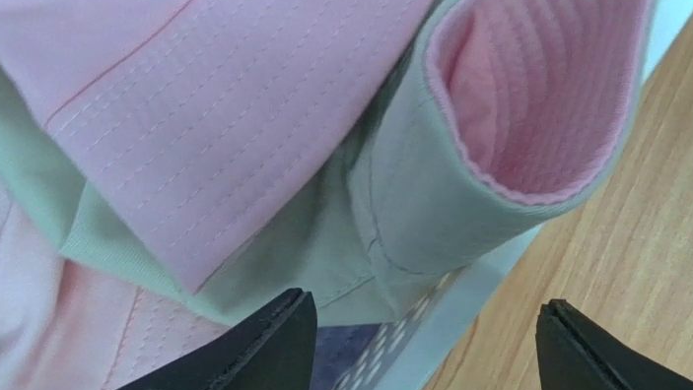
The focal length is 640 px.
### Need depth of point (314, 80) from the camera. I need it in centimetres. Return JSON.
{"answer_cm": 17.9}

### How far into the scene is point (604, 201), counting from the camera in centimetres? Return JSON.
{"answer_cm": 23.1}

### How far apart, point to point, are point (431, 169) and point (219, 295) in centimetres? Return JSON.
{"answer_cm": 9.4}

### Report the depth value at point (451, 12). I need it in centimetres. Return JSON.
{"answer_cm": 13.0}

### whats closer to the camera point (431, 169) or point (219, 295)
Return JSON.
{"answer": "point (431, 169)"}

### What distance is point (473, 331) from the camera at in centimetres? Return JSON.
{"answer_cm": 24.1}

